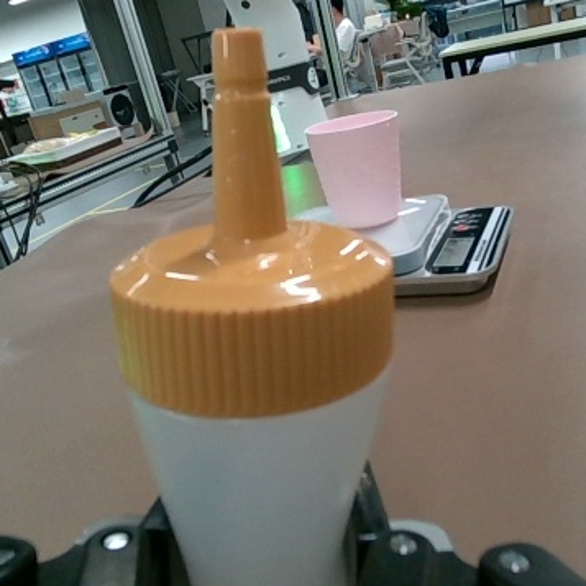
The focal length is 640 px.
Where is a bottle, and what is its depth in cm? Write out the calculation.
Pixel: (260, 422)
Opposite edges: (119, 340), (393, 340)
Span in pixels = 393 - 119 = 274 px
Actual span: about 4.1 cm
Distance from the camera = focal length * actual span / span in pixels = 640 * 4.1 / 274 = 9.6 cm
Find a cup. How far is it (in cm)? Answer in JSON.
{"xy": [357, 166], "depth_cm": 48.7}
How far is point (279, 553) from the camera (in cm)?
9.9
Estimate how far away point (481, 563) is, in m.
0.110
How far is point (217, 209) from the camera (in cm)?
9.4
